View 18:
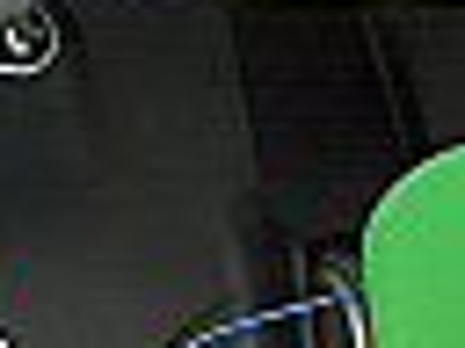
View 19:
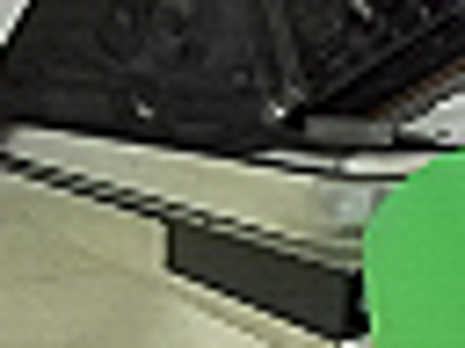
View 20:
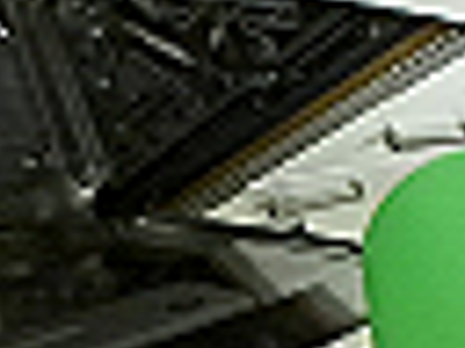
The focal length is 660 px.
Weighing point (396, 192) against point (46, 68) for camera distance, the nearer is point (396, 192).
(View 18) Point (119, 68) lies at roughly 20.7 inches from the camera.
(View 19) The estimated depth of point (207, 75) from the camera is 43.4 inches.
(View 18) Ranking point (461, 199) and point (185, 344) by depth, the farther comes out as point (185, 344).
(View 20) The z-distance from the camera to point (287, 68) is 29.4 inches.
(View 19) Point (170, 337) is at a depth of 42.9 inches.
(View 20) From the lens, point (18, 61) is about 42.0 inches away.
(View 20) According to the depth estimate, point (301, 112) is 29.4 inches from the camera.
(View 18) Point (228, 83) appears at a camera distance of 21.8 inches.
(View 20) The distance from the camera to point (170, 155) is 34.7 inches.
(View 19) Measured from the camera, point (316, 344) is 10.9 inches away.
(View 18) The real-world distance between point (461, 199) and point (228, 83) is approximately 15.5 inches.
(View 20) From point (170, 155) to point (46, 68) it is 11.5 inches.
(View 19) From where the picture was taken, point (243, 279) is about 12.3 inches away.
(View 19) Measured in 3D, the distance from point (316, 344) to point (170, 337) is 33.4 inches.
